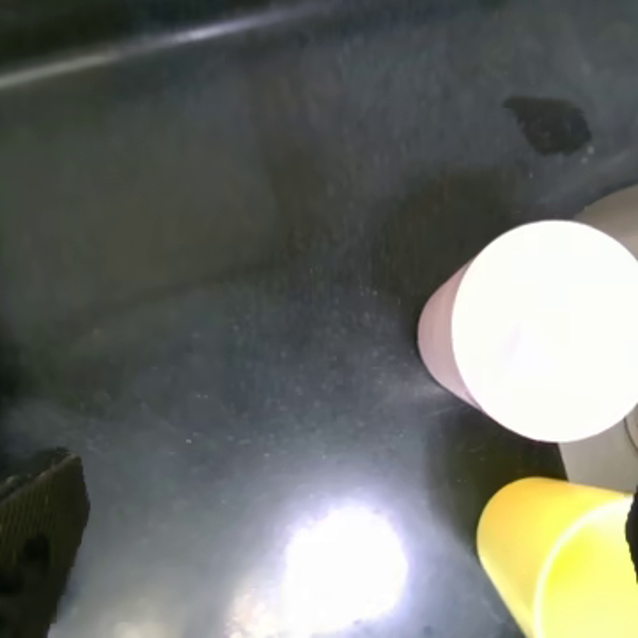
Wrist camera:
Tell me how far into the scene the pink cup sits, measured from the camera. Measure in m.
0.20 m.

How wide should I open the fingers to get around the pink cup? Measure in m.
0.08 m.

